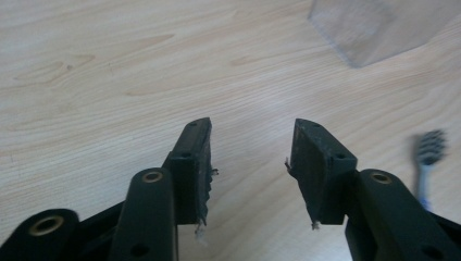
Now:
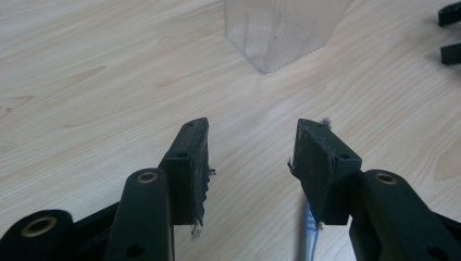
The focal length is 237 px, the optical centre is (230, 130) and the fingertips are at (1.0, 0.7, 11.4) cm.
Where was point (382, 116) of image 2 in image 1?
out of view
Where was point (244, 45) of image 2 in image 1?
[331, 32]
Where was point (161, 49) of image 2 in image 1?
[236, 24]
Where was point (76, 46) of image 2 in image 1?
[144, 9]
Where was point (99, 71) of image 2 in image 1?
[167, 38]
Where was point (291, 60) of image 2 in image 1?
[387, 56]
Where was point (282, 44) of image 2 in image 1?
[380, 38]
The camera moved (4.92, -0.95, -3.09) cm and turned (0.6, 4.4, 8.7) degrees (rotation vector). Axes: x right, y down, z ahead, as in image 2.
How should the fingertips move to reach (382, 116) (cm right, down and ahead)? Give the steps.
Same point in image 1: out of view, so can't triangulate
Depth ≈ 23.5 cm
Right of the camera = (x - centre x) × depth / focal length = (382 - 230) × 23.5 / 237 = 15.1 cm
Down from the camera = (y - centre y) × depth / focal length = (116 - 130) × 23.5 / 237 = -1.4 cm
From the fingertips = (right, down, depth) - fingertips = (15.1, -1.4, 23.5) - (1.0, 0.7, 11.4) = (14.1, -2.1, 12.1) cm
Is that point where the fingertips would close? no
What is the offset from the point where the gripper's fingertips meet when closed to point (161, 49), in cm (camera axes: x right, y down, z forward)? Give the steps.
Same point in image 1: (236, 24)
Lens distortion: small
Corrected for the turn = (236, 24) rotated by (-0.6, -4.4, -8.7) degrees = (202, 28)
Disparity in x = 202 - 161 = 41 px
Pixels from centre = 202 - 230 = -28 px
Depth = (focal length × move right - pixels from centre × move ahead) / disparity = (237 × 4.92 - (-28) × (-3.09)) / 41 = (1166.04 - 86.52) / 41 = 1079.52 / 41 = 26.3 cm
Right of the camera = (x - centre x) × depth / focal length = (161 - 230) × 26.3 / 237 = -7.7 cm
Down from the camera = (y - centre y) × depth / focal length = (49 - 130) × 26.3 / 237 = -9.0 cm
From the fingertips = (right, down, depth) - fingertips = (-7.7, -9.0, 26.3) - (1.0, 0.7, 11.4) = (-8.7, -9.7, 14.9) cm
Is that point where the fingertips would close? no
